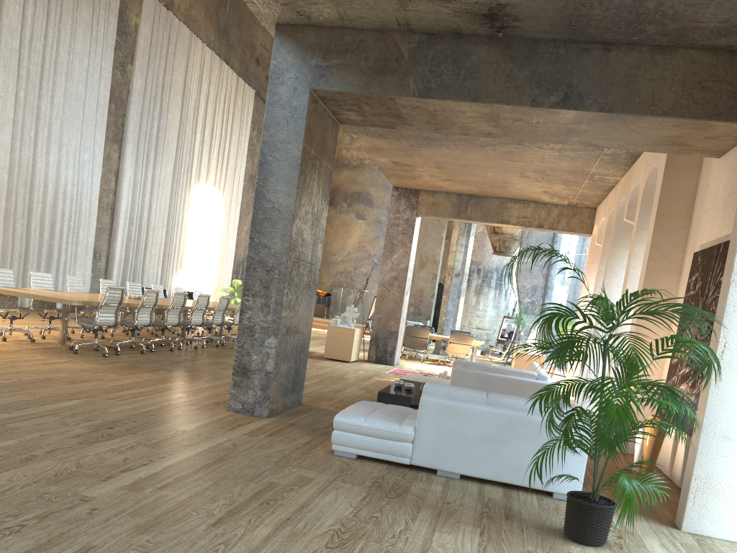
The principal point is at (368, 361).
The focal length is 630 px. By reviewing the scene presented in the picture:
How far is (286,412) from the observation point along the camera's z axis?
685cm

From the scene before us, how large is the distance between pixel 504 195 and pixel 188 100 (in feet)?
38.8

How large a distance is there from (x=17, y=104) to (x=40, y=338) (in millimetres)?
6417

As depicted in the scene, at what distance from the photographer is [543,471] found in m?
4.96

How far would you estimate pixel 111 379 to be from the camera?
736 cm

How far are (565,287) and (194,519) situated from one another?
4855 cm

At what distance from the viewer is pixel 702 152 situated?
20.7 ft

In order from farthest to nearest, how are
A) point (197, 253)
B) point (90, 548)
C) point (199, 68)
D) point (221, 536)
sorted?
point (197, 253) → point (199, 68) → point (221, 536) → point (90, 548)

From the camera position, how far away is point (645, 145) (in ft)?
20.9

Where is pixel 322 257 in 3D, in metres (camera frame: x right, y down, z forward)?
(-2.05, -4.69, 28.37)

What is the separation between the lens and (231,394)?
6497 mm

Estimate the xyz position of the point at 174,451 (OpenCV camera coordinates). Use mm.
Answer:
(-1448, 670, 4722)

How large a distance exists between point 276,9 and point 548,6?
2455mm

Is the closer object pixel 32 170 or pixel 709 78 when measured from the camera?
pixel 709 78

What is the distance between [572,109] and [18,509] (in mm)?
5289

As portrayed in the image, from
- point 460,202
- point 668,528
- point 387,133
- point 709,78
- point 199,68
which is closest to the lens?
point 668,528

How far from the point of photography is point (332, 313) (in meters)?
38.5

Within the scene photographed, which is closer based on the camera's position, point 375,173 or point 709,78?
point 709,78

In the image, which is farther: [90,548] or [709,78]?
[709,78]

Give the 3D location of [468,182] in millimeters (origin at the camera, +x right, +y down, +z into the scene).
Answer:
(1928, -3446, 12147)

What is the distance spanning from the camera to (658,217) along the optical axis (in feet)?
23.5

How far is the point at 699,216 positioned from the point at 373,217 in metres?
21.4

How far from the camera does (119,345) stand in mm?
10619
